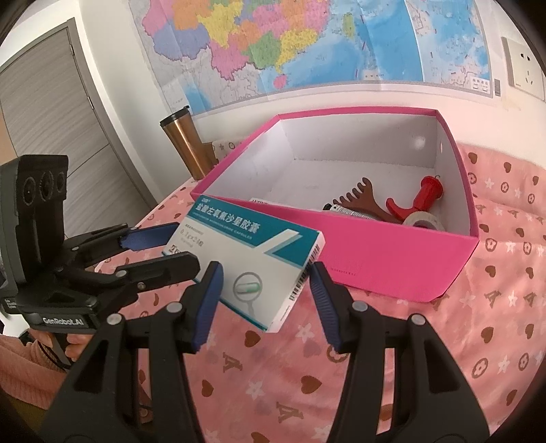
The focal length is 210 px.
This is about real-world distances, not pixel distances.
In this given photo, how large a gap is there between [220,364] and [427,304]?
218 millimetres

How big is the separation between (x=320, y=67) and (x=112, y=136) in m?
1.369

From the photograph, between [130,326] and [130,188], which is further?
[130,188]

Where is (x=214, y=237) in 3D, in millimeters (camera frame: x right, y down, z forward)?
(-36, 17, 150)

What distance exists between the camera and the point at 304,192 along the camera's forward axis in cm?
34.3

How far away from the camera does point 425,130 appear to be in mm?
232

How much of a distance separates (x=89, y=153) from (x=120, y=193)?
369 millimetres

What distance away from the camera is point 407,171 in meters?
0.285

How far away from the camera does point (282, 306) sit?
104mm

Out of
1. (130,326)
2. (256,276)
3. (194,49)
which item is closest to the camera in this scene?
(130,326)

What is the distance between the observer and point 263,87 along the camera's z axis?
39.7 centimetres

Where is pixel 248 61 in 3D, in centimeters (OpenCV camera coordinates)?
(-3.4, -32.9, 36.6)

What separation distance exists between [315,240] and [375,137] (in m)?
0.277

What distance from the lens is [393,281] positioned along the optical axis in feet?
0.507

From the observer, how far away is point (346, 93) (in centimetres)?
30.8

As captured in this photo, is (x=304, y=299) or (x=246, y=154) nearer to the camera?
(x=304, y=299)

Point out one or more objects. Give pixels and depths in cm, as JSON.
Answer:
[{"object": "medicine box", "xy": [249, 259], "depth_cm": 12.8}, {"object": "pink storage box", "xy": [392, 259], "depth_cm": 13.7}, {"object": "tape roll", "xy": [425, 222], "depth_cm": 18.4}, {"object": "brown comb", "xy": [358, 201], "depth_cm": 26.4}]

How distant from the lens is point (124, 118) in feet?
3.266
